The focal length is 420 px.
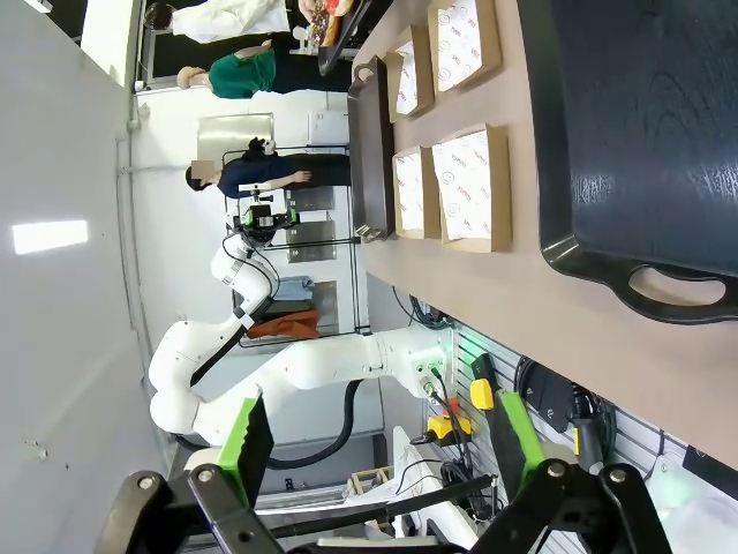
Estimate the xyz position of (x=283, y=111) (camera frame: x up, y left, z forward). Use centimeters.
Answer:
(180.0, 89.0, 398.3)

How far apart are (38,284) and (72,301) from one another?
462 millimetres

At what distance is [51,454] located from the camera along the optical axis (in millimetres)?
1746

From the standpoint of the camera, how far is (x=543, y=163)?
0.342 meters

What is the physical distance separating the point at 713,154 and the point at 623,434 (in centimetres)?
40.0

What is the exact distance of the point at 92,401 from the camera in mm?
2482

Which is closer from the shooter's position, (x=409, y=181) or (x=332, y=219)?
(x=409, y=181)

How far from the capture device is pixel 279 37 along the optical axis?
7.912 ft

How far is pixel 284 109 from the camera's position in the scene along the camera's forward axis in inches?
156.83

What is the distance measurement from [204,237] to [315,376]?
3.608m

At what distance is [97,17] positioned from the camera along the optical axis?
3015 mm

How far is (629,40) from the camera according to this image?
0.235 metres

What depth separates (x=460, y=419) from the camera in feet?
3.021

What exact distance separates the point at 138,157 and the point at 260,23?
8.335ft

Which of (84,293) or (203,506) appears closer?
(203,506)

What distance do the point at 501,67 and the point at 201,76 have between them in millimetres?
2687

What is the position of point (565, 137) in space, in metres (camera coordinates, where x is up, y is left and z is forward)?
(0.133, -0.176, 0.331)

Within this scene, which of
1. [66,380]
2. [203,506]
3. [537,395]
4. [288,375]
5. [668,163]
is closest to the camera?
[203,506]

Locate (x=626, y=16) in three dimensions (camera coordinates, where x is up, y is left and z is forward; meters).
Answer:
(0.207, -0.197, 0.228)

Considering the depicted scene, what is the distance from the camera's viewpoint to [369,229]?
0.980 m

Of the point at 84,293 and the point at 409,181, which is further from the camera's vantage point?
the point at 84,293

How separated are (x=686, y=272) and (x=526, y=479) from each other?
0.234 meters

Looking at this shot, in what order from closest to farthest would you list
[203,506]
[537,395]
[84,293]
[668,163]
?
[203,506] → [668,163] → [537,395] → [84,293]
